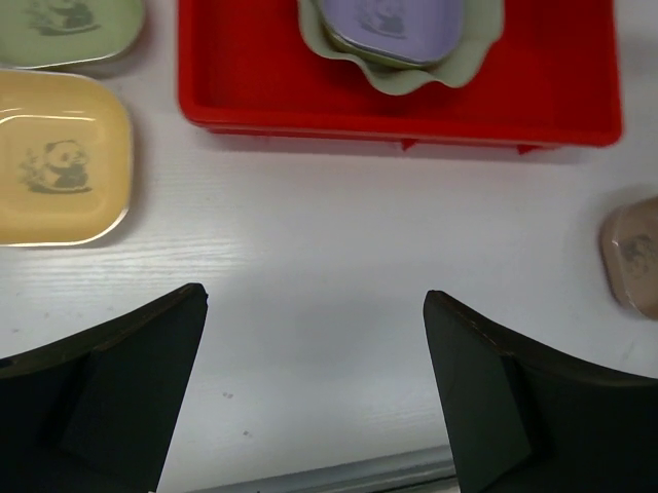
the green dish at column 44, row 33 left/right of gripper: left
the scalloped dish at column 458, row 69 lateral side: right
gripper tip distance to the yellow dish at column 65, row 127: 33 centimeters
